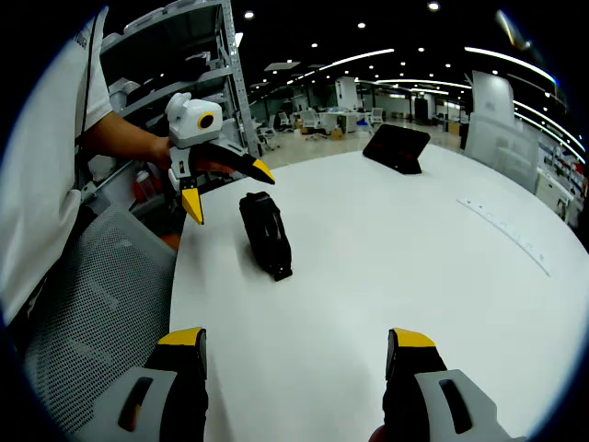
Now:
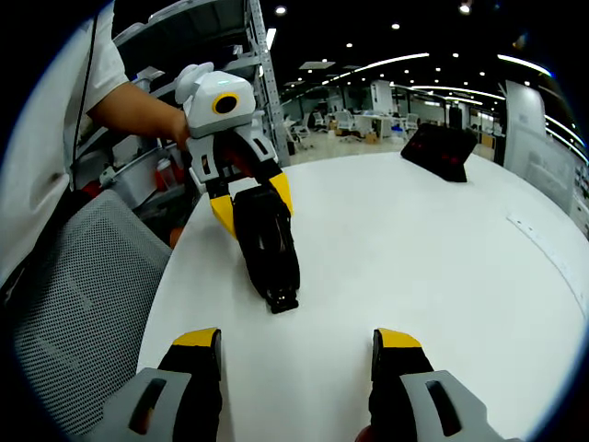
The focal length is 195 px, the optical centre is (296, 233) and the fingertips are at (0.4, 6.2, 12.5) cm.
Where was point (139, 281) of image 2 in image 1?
[153, 279]
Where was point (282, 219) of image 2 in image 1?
[277, 216]
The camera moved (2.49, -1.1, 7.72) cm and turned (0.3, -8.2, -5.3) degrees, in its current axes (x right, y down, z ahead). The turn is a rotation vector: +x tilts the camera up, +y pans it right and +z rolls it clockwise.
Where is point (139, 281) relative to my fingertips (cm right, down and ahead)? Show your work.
Same point in image 1: (153, 279)
Lens distortion: too large to triangulate
Depth by eye ≈ 20.9 cm
Right of the camera ≈ -22.8 cm
Down from the camera ≈ 6.9 cm
From the fingertips = (right, down, depth) − fingertips = (-22.8, 6.9, 20.9) − (0.4, 6.2, 12.5) = (-23.2, 0.7, 8.4) cm
Would closing now pinch that exact spot? no
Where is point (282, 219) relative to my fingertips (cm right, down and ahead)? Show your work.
Same point in image 1: (277, 216)
Lens distortion: small
With the camera's turn undone = (277, 216) rotated by (-0.3, 8.2, 5.3) degrees = (307, 217)
Disparity in x = 307 − 282 = 25 px
Pixels from centre = 307 − 296 = 11 px
Depth = (focal length × move right − pixels from centre × move ahead) ÷ disparity = (195 × 2.49 − 11 × 7.72) ÷ 25 = (485.55 − 84.92) ÷ 25 = 400.63 ÷ 25 = 16.0 cm
Right of the camera = (x − centre x) × depth ÷ focal length = (282 − 296) × 16.0 ÷ 195 = -1.1 cm
Down from the camera = (y − centre y) × depth ÷ focal length = (219 − 233) × 16.0 ÷ 195 = -1.1 cm
From the fingertips = (right, down, depth) − fingertips = (-1.1, -1.1, 16.0) − (0.4, 6.2, 12.5) = (-1.5, -7.3, 3.5) cm
Would closing now pinch that exact spot? no
